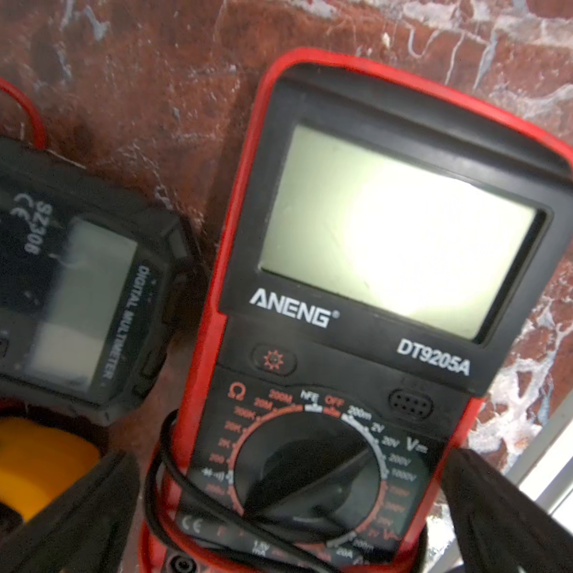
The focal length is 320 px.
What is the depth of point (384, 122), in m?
0.074
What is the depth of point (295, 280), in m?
0.085
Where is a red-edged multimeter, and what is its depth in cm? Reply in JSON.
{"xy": [408, 207], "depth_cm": 7.8}
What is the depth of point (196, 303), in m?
0.122
